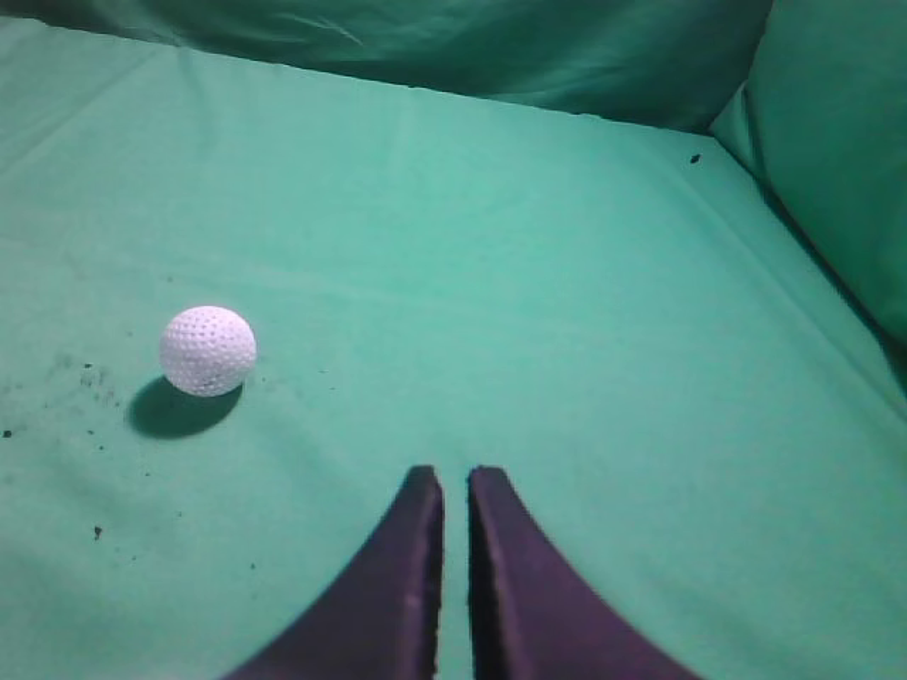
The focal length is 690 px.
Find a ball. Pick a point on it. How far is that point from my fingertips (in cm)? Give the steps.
Where the fingertips would meet: pixel (449, 460), depth ≈ 12.1 cm
Ball: pixel (207, 350), depth ≈ 28.5 cm
Forward = object depth - fingertip depth = 28.5 - 12.1 = 16.4 cm
Right of the fingertips ≈ -10.1 cm
Down from the fingertips ≈ -1.1 cm
Total distance = sqrt(forward^2 + right^2 + down^2) = sqrt(16.4^2 + (-10.1)^2 + (-1.1)^2) = 19.3 cm
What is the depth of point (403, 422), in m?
0.316
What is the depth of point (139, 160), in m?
0.460
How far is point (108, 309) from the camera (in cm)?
33.9
